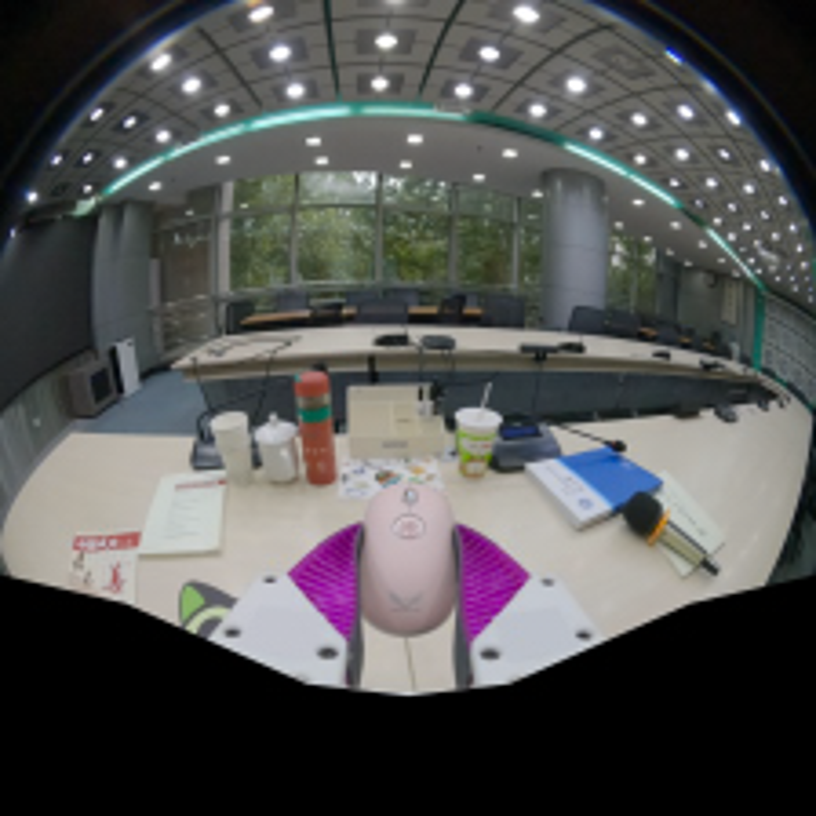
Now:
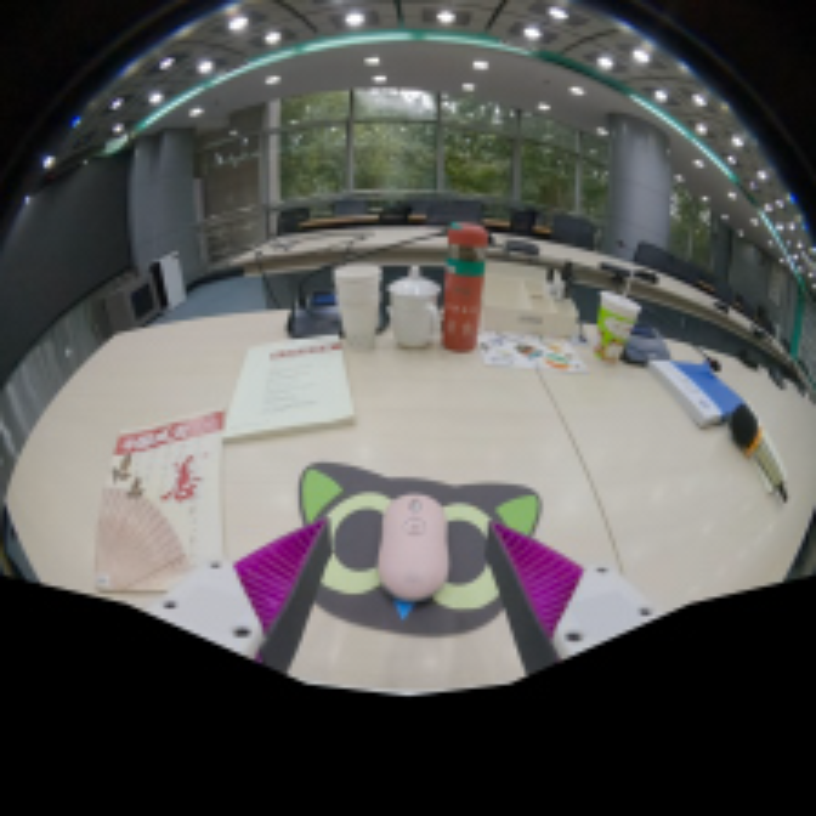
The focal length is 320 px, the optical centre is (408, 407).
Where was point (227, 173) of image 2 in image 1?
[184, 253]
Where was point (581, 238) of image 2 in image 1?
[510, 317]
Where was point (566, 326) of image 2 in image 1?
[433, 444]
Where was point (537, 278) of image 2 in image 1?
[408, 399]
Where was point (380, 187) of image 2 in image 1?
[326, 275]
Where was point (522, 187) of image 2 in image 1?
[462, 265]
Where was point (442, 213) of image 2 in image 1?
[374, 305]
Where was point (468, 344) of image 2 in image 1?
[327, 478]
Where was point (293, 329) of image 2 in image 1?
[195, 460]
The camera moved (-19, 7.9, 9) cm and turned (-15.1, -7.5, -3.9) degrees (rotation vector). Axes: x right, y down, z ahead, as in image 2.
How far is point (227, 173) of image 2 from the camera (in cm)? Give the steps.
In image 1: (184, 253)
Lens distortion: too large to triangulate
Depth ~ 329.2 cm
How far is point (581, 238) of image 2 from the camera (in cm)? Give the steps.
In image 1: (510, 317)
Lens distortion: too large to triangulate
Depth ~ 246.4 cm
